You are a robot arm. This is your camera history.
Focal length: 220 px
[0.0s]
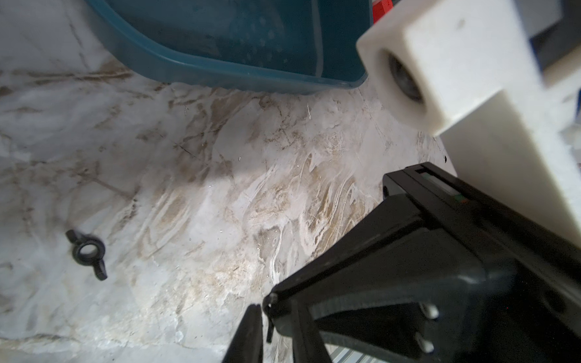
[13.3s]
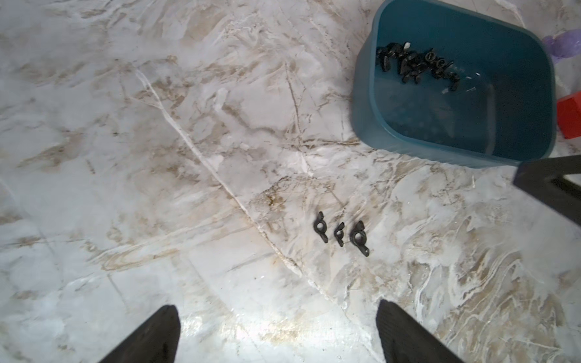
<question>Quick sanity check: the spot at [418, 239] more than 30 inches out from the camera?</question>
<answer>No.</answer>
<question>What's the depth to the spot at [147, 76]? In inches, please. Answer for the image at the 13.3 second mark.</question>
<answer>Estimated at 10 inches.</answer>
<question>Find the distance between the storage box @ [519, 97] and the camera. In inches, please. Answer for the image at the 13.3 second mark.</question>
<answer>It's about 13 inches away.</answer>
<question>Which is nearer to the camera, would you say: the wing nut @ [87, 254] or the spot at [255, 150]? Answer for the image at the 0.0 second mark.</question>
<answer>That would be the wing nut @ [87, 254].</answer>
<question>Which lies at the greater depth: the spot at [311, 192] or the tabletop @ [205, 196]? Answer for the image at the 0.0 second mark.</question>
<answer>The spot at [311, 192] is further.</answer>
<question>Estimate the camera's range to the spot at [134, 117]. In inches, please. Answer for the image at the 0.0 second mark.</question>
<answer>Roughly 6 inches from the viewpoint.</answer>
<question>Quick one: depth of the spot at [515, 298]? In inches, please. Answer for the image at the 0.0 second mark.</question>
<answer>It's about 3 inches away.</answer>
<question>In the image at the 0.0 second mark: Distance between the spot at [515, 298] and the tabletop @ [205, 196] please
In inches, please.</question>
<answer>They're about 7 inches apart.</answer>
